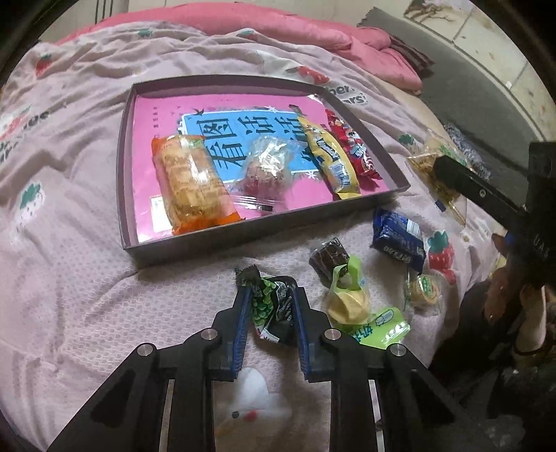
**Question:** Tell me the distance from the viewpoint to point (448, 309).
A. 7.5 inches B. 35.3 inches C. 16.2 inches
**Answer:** A. 7.5 inches

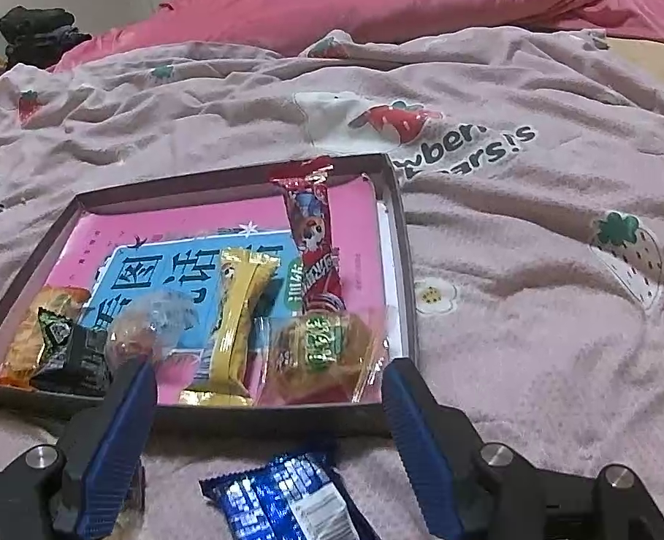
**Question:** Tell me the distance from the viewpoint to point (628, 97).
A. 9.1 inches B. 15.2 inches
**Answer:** B. 15.2 inches

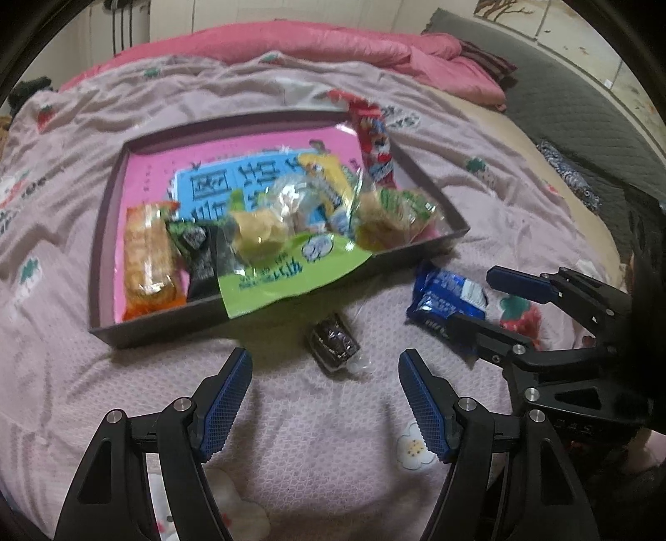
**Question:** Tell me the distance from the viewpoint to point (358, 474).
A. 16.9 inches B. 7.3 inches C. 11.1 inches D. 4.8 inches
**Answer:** D. 4.8 inches

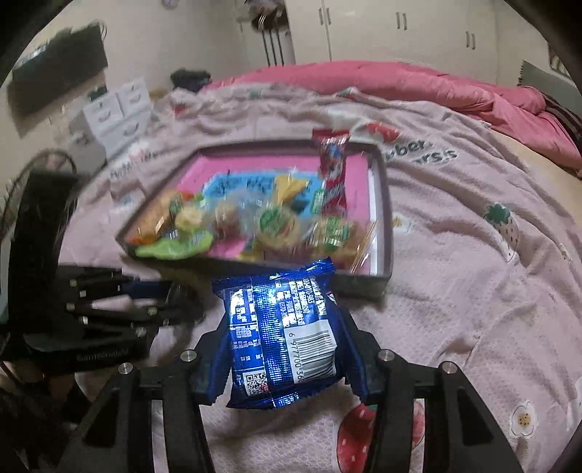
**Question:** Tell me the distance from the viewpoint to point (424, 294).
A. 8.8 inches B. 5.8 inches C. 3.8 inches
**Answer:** B. 5.8 inches

